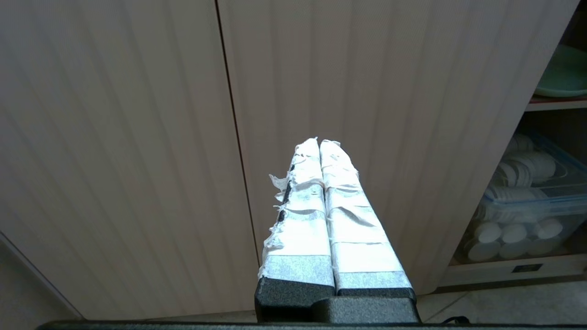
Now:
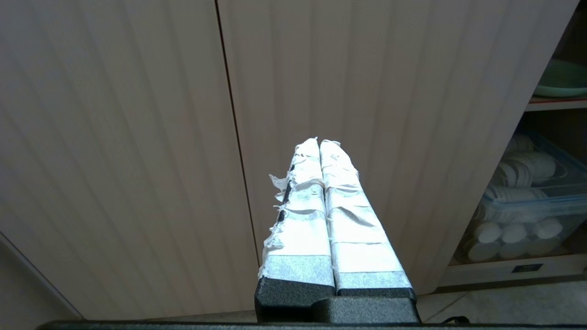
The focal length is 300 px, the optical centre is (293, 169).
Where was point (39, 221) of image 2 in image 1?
[40, 221]
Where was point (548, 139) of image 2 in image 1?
[548, 139]
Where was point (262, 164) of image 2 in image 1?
[262, 165]
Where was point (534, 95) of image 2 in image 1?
[535, 95]
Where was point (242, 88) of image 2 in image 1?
[242, 89]
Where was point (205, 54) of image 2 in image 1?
[205, 55]
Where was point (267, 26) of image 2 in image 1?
[266, 27]
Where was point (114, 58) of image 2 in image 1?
[114, 59]
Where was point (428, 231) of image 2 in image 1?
[428, 231]
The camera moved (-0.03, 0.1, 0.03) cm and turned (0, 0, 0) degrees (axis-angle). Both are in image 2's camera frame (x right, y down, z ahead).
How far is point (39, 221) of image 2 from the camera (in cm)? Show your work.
Same point in image 1: (40, 221)
Lens distortion: small
With the camera's turn undone = (40, 221) rotated by (0, 0, 0) degrees = (40, 221)
Shift in x = 40 - 39 = 1 px, too small to triangulate
Depth by eye ≈ 48.8 cm
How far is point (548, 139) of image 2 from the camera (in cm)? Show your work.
Same point in image 1: (548, 139)
Lens distortion: small
With the camera's turn undone = (548, 139) rotated by (0, 0, 0) degrees = (548, 139)
Shift in x = 548 - 548 = 0 px, too small to triangulate
Depth by eye ≈ 83.9 cm
